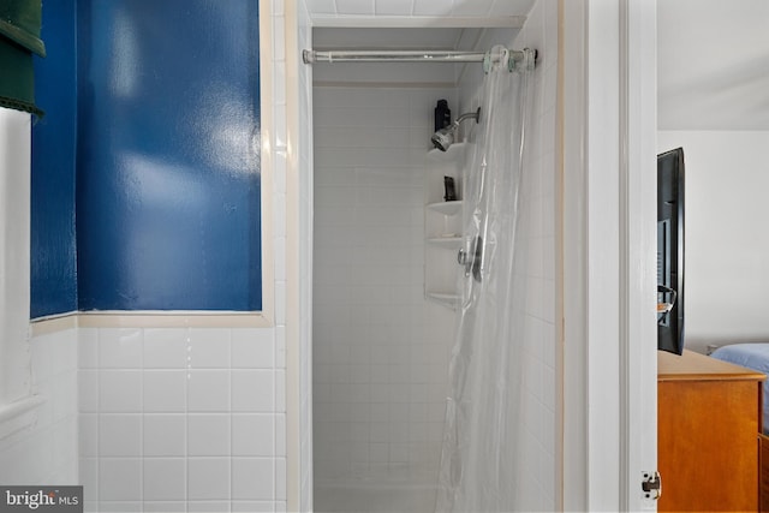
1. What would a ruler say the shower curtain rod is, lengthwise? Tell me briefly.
Estimated 0.60 m.
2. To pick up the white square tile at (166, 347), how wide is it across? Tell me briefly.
About 0.10 m across.
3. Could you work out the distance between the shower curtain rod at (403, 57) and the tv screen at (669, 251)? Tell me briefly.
Roughly 0.87 m in a straight line.
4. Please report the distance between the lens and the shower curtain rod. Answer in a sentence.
The camera is 1.59 m from the shower curtain rod.
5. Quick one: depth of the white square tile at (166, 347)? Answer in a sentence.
I'd say 1.50 m.
